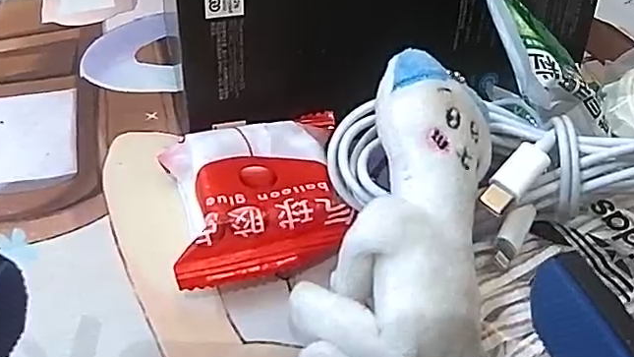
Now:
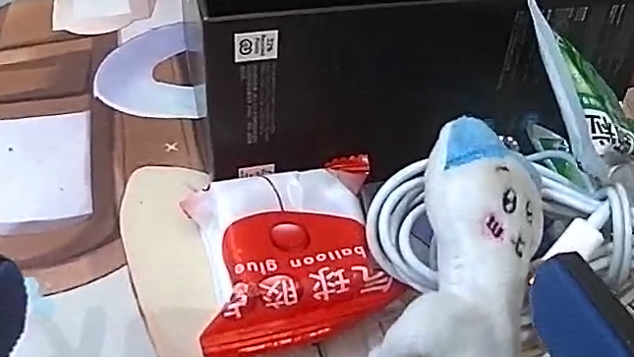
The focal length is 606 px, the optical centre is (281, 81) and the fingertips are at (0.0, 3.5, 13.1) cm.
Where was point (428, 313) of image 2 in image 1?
[378, 214]
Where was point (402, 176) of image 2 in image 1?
[359, 113]
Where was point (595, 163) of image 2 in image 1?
[540, 95]
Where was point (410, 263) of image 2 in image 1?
[367, 187]
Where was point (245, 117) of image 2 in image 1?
[216, 74]
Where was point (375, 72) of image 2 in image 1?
[335, 29]
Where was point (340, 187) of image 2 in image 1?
[306, 137]
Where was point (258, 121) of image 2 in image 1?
[228, 77]
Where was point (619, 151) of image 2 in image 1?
[565, 88]
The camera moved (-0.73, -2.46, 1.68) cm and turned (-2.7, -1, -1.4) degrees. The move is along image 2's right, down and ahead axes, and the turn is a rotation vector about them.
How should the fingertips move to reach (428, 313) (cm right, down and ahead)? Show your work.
Match in image 1: (378, 214)
Lens distortion: too large to triangulate
Depth ≈ 11.8 cm
Right of the camera ≈ 3.1 cm
Down from the camera ≈ 4.9 cm
From the fingertips = (right, down, depth) − fingertips = (3.1, 4.9, 11.8) − (0.0, 3.5, 13.1) = (3.1, 1.4, -1.3) cm
Between the fingers? maybe
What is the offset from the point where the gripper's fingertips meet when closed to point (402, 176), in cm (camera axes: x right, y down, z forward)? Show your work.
Match in image 1: (359, 113)
Lens distortion: small
With the camera's turn undone = (359, 113) rotated by (2.7, 1, 1.4) degrees = (369, 86)
Parallax in y = 86 − 176 = -90 px
Pixels from centre = 86 − 81 = 5 px
Depth = (focal length × move down − pixels from centre × move ahead) / parallax = (606 × (-2.46) − 5 × 1.68) / (-90) = (-1490.76 − 8.4) / (-90) = -1499.16 / (-90) = 16.7 cm
Right of the camera = (x − centre x) × depth / focal length = (402 − 281) × 16.7 / 606 = 3.3 cm
Down from the camera = (y − centre y) × depth / focal length = (176 − 81) × 16.7 / 606 = 2.6 cm
From the fingertips = (right, down, depth) − fingertips = (3.3, 2.6, 16.7) − (0.0, 3.5, 13.1) = (3.3, -0.9, 3.6) cm
Between the fingers? no
